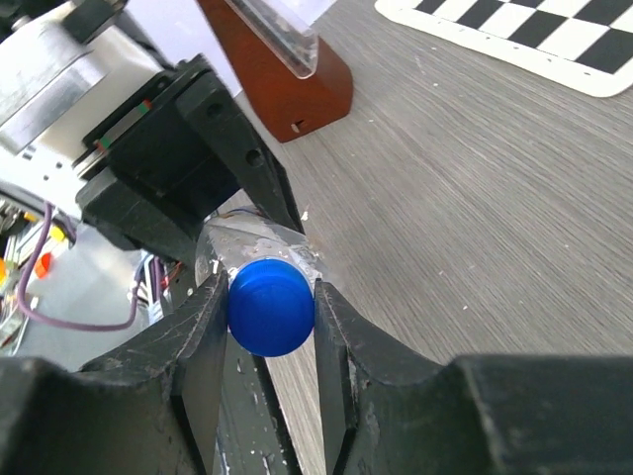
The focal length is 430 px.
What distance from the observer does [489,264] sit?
0.33 metres

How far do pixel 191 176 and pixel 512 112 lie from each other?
0.953 feet

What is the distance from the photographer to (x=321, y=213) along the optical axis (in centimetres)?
44.8

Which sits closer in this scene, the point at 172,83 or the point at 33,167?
the point at 172,83

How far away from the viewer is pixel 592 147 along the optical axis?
12.89 inches

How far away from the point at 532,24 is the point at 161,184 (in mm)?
381

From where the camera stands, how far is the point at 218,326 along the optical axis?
0.12m

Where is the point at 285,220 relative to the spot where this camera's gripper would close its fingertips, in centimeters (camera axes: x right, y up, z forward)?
(0.0, 2.6, 7.3)

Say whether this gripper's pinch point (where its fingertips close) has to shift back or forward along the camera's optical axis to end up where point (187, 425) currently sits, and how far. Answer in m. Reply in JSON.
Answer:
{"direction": "back", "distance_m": 0.067}

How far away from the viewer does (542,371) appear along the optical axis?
35 millimetres

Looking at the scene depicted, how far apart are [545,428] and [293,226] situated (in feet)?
0.65

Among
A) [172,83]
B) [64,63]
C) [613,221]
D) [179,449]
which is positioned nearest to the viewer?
[179,449]

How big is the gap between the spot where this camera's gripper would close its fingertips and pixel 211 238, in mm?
63

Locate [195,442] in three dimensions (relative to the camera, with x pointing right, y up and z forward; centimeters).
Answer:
(-2.6, -4.4, 8.8)

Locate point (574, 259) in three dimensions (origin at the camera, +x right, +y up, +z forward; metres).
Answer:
(0.171, -0.015, 0.298)

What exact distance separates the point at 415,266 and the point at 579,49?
8.85 inches

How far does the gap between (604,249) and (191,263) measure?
26.1 cm

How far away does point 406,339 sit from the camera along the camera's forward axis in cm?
33.3

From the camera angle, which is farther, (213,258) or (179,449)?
(213,258)

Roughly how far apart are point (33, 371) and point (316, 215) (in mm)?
418

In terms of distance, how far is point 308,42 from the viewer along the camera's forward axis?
47.2 centimetres

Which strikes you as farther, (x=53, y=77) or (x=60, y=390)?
(x=53, y=77)

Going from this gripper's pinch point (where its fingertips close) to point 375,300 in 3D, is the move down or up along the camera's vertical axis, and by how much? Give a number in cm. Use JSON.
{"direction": "down", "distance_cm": 3.5}

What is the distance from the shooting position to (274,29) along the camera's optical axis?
43.5cm

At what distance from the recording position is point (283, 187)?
0.24m

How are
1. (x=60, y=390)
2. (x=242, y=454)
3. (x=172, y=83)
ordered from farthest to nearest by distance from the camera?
1. (x=242, y=454)
2. (x=172, y=83)
3. (x=60, y=390)

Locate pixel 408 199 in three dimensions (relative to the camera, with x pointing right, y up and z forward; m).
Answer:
(0.082, 0.034, 0.394)
